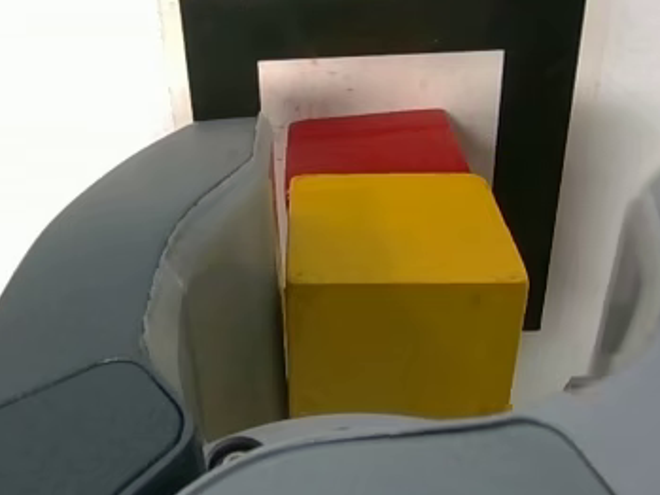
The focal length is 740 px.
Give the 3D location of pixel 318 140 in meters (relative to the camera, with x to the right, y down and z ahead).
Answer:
(-0.003, -0.026, 0.179)

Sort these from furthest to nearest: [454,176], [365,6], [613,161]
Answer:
[613,161] > [365,6] > [454,176]

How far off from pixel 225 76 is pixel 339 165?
0.042m

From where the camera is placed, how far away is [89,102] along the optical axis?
187mm

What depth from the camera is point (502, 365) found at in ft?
0.429

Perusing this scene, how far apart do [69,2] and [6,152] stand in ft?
0.155

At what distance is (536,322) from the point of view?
0.230 m

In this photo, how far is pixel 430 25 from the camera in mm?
180

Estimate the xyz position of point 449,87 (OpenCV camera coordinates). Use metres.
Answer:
(0.030, -0.041, 0.188)

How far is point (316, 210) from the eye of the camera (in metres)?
0.142

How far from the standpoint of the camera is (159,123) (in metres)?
0.191

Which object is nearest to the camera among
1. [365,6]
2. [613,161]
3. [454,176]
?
[454,176]

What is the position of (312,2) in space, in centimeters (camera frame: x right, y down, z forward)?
(-0.4, -5.9, 17.6)

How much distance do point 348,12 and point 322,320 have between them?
0.284ft

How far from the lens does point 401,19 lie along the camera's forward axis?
17.9 cm

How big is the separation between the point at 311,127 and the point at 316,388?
0.254 feet

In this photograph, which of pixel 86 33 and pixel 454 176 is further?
pixel 86 33

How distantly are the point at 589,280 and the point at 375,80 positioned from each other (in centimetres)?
8.9

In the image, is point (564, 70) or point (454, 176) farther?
point (564, 70)

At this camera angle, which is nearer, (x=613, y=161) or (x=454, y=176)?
(x=454, y=176)

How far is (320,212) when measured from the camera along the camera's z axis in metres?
0.141

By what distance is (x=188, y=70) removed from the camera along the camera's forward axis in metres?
0.184

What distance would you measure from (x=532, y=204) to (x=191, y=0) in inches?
4.19
